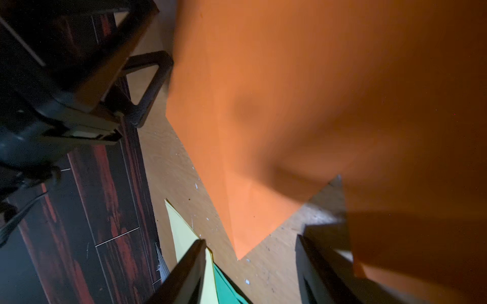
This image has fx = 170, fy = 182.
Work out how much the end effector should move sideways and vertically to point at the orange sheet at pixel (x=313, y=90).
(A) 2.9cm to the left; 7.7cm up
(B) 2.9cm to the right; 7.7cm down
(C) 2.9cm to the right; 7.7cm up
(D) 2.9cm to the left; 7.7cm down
C
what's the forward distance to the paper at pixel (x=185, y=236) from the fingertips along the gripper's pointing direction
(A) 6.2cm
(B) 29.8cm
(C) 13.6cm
C
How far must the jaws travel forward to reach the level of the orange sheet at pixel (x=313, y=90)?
1.6cm
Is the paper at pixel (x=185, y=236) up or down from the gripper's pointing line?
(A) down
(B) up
A
